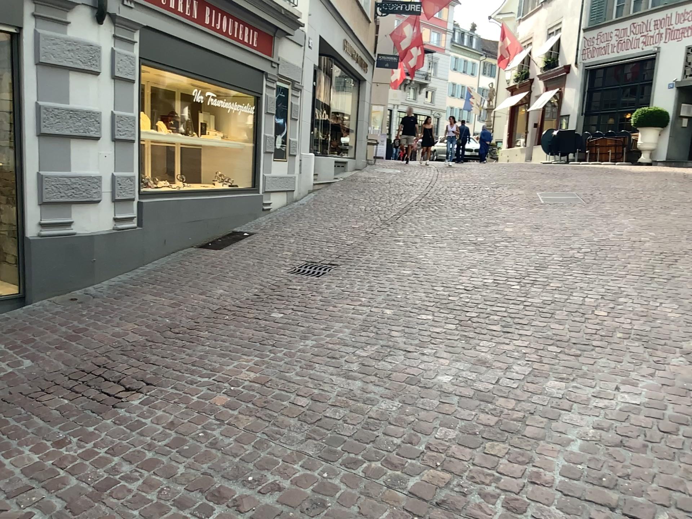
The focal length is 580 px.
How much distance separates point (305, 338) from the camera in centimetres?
387

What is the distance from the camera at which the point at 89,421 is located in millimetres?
2898

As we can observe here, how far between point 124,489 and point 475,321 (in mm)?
2682

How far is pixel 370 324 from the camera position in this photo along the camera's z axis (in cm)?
413

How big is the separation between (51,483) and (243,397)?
98cm

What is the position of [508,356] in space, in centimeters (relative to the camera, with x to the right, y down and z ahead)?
(101, 59, 347)

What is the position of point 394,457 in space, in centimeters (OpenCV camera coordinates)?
(23, 84, 245)

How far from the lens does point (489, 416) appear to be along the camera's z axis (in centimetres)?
275

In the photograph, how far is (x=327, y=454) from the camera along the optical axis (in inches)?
98.3

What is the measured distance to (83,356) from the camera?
3715 mm

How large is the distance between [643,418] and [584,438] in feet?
1.24

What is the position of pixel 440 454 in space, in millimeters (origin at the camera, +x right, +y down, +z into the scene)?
(428, 829, 2459)

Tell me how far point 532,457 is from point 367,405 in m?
0.83

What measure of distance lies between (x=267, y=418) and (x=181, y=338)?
4.60ft

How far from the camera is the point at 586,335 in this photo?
3.86m

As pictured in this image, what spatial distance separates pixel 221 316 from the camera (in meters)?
4.41

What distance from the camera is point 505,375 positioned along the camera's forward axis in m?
3.19

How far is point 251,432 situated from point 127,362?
130cm
